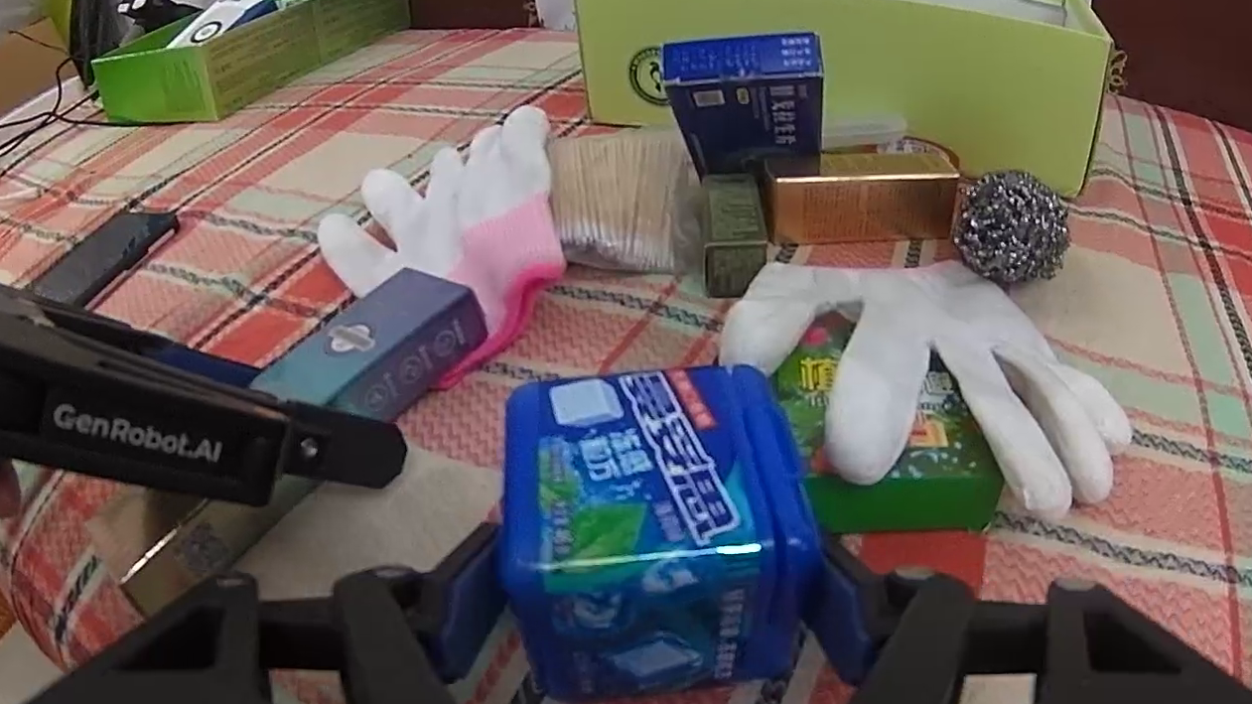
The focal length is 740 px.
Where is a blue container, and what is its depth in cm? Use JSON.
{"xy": [647, 520], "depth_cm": 11.4}
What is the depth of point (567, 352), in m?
0.244
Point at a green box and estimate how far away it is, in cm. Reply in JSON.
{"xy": [904, 469], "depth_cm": 17.3}
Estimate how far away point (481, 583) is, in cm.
11.1
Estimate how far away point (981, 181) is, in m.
0.249
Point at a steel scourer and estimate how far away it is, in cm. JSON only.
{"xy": [1013, 226], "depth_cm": 23.7}
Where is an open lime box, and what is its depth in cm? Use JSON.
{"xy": [846, 12], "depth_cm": 31.2}
